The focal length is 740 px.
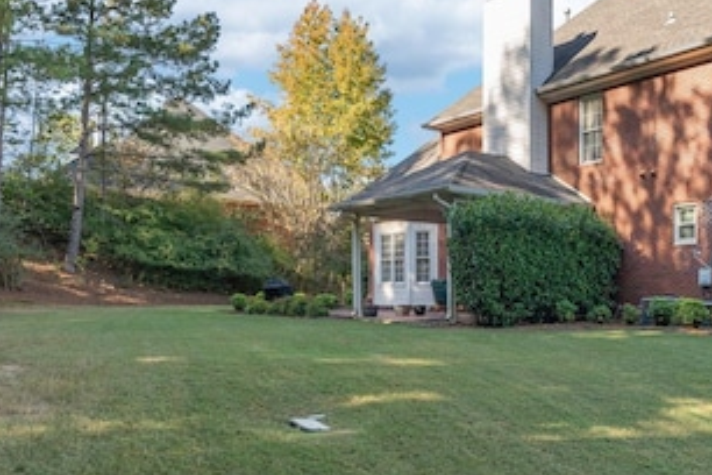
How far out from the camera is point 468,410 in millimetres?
5360

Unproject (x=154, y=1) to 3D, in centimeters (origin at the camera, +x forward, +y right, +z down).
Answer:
(2602, -631, -770)

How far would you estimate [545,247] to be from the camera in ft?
42.2

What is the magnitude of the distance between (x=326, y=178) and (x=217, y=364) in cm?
2127

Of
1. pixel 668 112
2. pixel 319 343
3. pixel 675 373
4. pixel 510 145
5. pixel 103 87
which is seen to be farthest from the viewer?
pixel 103 87

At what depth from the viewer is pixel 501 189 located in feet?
47.2

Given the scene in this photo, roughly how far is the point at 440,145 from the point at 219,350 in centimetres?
1485

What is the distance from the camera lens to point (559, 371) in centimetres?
714

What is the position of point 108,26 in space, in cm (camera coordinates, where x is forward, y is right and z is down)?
(2563, -760, -668)

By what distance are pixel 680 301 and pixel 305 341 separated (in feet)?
21.6

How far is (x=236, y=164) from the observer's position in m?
27.7

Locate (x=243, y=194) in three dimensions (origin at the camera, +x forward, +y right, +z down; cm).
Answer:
(3025, -417, -166)

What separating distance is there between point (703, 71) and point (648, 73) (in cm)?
128

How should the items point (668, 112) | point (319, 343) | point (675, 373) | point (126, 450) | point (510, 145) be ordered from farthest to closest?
point (510, 145) → point (668, 112) → point (319, 343) → point (675, 373) → point (126, 450)

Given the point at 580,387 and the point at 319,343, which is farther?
the point at 319,343

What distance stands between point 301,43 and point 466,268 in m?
20.9

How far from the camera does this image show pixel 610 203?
1588cm

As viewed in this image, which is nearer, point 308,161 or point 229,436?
point 229,436

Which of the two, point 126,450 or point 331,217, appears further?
point 331,217

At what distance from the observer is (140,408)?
5.38 m

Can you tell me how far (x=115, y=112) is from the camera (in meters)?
26.2

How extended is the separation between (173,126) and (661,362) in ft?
69.5

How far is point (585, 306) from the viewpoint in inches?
529
